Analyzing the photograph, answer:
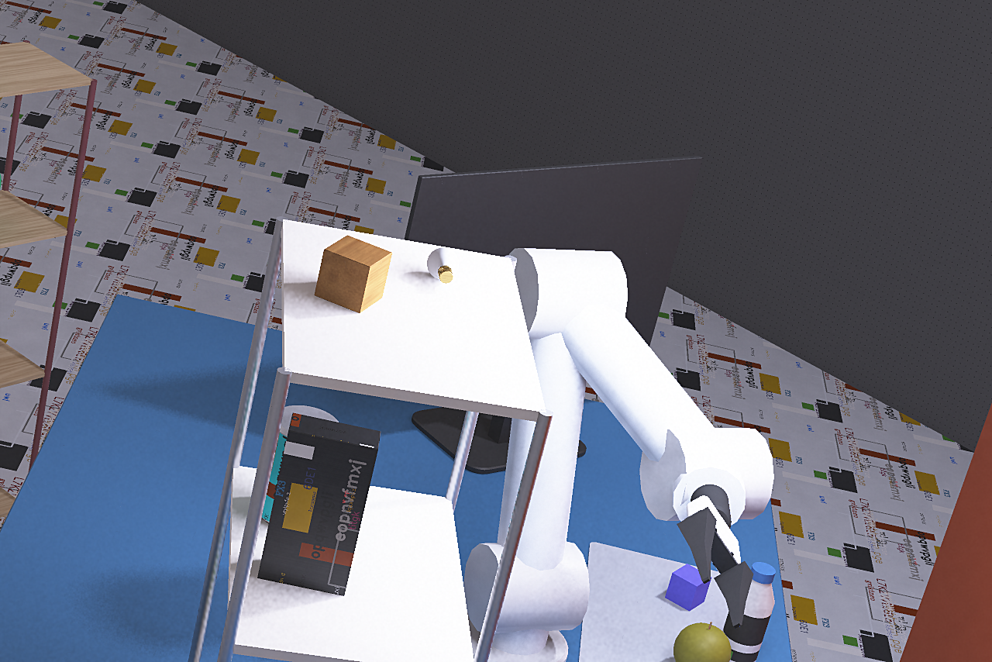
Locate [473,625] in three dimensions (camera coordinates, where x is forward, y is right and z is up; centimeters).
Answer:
(273.1, -2.8, -35.5)

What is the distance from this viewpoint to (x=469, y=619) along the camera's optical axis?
8.994ft

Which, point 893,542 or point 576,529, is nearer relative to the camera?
point 576,529

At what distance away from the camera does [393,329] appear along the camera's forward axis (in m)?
2.115

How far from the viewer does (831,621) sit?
14.653 ft

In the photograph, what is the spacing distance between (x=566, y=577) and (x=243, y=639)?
2.084 feet

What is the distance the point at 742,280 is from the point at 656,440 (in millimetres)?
3131

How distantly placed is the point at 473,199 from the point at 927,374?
260.4 cm

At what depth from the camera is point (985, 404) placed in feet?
17.345

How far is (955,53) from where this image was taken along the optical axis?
5.164 m

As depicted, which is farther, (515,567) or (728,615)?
(728,615)

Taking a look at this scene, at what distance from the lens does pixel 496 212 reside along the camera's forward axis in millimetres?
3042

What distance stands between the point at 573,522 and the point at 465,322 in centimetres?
97.0

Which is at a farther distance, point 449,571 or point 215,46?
point 215,46

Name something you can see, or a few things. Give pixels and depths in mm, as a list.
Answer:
- bottle (753, 616): 2798 mm
- box (318, 504): 2184 mm

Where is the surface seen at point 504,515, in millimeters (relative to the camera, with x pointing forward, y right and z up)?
(2666, 10, -216)

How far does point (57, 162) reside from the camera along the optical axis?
5655 mm

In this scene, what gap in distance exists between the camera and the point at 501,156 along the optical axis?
609.2cm
